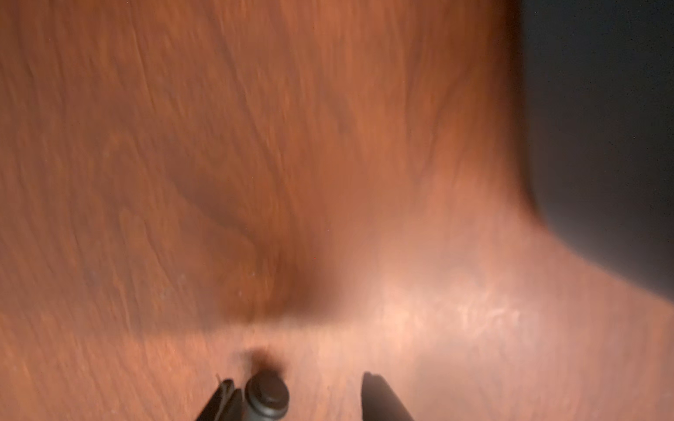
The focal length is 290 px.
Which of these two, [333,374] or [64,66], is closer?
[64,66]

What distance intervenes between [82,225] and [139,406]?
77mm

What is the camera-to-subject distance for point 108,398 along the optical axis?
0.11 metres

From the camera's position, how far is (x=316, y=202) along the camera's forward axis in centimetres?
10.8

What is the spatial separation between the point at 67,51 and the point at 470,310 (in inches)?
6.77

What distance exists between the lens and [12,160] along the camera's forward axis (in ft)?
0.30

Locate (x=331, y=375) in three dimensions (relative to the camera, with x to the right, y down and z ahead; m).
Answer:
(-0.003, 0.066, 0.123)

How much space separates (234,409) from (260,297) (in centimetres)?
4.0

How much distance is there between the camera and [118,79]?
92mm

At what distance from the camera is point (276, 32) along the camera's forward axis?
0.10 m

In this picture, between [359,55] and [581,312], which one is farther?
[581,312]

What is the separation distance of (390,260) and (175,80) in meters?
0.10

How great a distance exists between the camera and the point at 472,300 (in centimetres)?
12.5

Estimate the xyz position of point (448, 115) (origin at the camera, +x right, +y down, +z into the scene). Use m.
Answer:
(0.038, -0.031, 0.108)

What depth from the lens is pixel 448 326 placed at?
0.413ft

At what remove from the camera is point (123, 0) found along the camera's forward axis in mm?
88

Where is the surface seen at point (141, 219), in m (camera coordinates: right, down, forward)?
(-0.073, 0.003, 0.101)

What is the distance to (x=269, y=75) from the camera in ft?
0.32

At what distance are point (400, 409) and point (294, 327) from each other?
0.05 m

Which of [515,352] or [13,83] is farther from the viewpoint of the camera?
[515,352]

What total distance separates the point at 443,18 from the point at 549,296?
10.9cm
